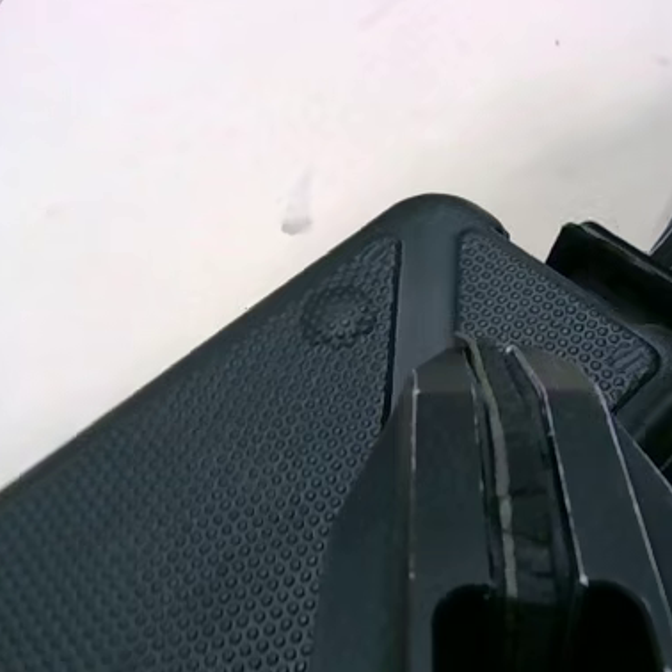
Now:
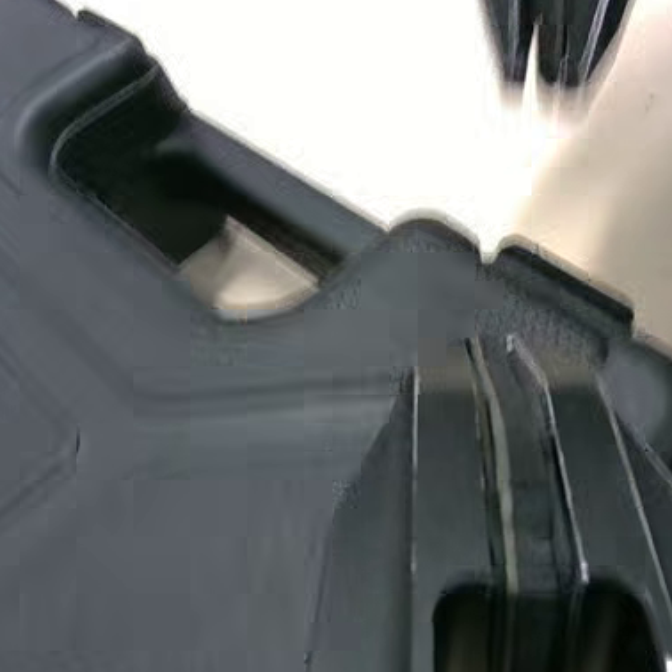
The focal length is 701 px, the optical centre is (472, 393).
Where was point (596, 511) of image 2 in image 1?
on the gripper
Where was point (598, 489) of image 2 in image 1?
on the gripper
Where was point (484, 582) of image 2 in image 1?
on the gripper
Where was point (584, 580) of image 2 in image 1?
on the gripper
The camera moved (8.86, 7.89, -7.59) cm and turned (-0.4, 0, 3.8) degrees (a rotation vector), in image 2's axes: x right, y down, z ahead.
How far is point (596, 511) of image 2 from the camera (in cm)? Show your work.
In image 1: it moves with the camera, so can't triangulate
Depth ~ 6.0 cm
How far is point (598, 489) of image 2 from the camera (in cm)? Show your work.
In image 1: it moves with the camera, so can't triangulate
Depth ~ 6.2 cm
